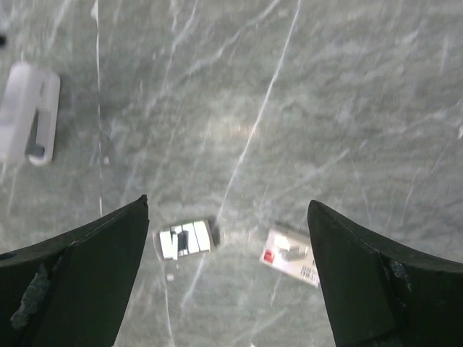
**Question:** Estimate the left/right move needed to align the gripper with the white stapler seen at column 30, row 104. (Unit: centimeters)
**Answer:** Left 20.9 cm

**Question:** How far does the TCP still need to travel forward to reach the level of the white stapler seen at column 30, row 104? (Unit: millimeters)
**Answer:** Roughly 156 mm

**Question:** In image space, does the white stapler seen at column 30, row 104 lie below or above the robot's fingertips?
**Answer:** Above

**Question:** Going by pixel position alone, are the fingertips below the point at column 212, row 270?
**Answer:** No

